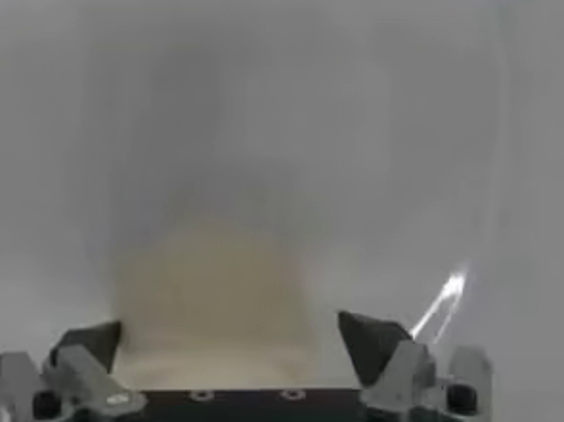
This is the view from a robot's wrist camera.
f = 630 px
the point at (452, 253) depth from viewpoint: 30 cm
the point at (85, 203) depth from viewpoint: 23 cm
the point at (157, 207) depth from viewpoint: 24 cm
